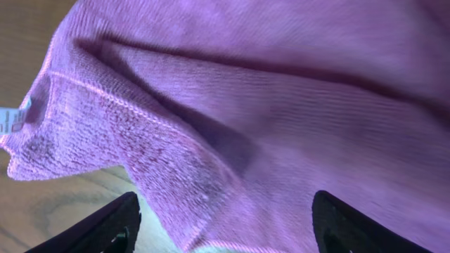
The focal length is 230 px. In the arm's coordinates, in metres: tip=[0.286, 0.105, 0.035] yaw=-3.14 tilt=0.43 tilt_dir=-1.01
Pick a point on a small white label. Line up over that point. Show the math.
Small white label: pixel (13, 116)
Going straight down, the gripper lands at: (240, 177)
Gap right in the picture ≈ -0.161 m
Gap up in the picture ≈ 0.036 m
Picture right, in the arm's axes = (cos(yaw), sin(yaw)) = (cos(-3.14), sin(-3.14)) = (-1.000, -0.002)
Picture up, in the arm's axes = (-sin(yaw), cos(yaw)) = (0.002, -1.000)
Move = gap right × picture right + gap up × picture up = -0.161 × (-1.000, -0.002) + 0.036 × (0.002, -1.000) = (0.161, -0.036) m
Target = tip + move = (0.286, 0.105) + (0.161, -0.036) = (0.447, 0.069) m
Length of the move = √(0.161² + (-0.036)²) = 0.165 m
Lined up before moving (within 0.02 m)? 0.165 ≥ 0.02, so no
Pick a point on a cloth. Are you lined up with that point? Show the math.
Cloth: pixel (258, 102)
Going straight down, the gripper lands at: (240, 177)
Gap right in the picture ≈ 0.010 m
Gap up in the picture ≈ 0.046 m
Picture right, in the arm's axes = (cos(yaw), sin(yaw)) = (cos(-3.14), sin(-3.14)) = (-1.000, -0.002)
Picture up, in the arm's axes = (-sin(yaw), cos(yaw)) = (0.002, -1.000)
Move = gap right × picture right + gap up × picture up = 0.010 × (-1.000, -0.002) + 0.046 × (0.002, -1.000) = (-0.010, -0.046) m
Target = tip + move = (0.286, 0.105) + (-0.010, -0.046) = (0.276, 0.059) m
Length of the move = √((-0.010)² + (-0.046)²) = 0.047 m
Lined up (within 0.02 m)? 0.047 ≥ 0.02, so no
